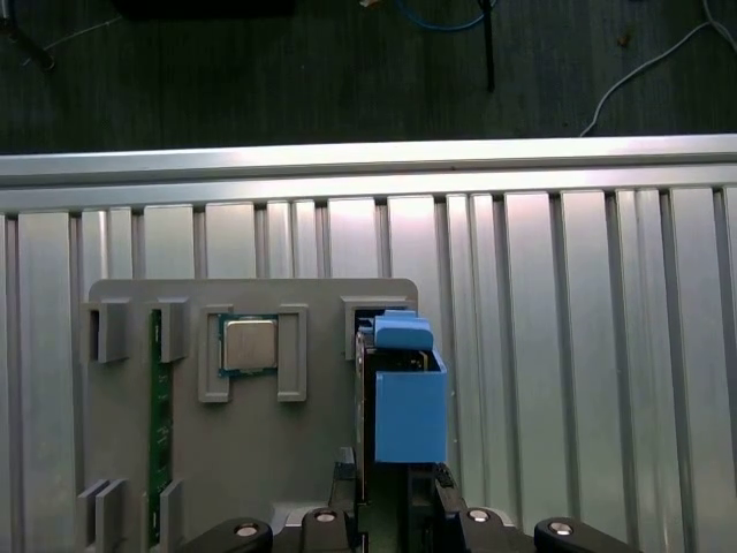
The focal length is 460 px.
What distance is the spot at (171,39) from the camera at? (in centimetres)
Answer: I'd say 110.6 cm.
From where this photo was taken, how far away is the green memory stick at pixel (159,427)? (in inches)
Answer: 10.3 in.
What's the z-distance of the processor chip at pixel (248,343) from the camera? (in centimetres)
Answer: About 27.5 cm from the camera.
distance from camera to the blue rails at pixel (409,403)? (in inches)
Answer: Somewhere near 4.9 in.
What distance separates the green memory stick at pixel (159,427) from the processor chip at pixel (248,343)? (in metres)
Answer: It's about 0.069 m.
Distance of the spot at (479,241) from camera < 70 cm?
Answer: yes
